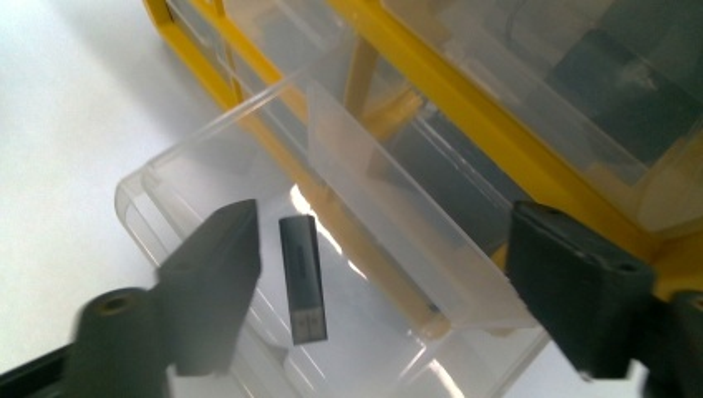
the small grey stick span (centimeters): 6.1
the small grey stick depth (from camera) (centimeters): 17.2
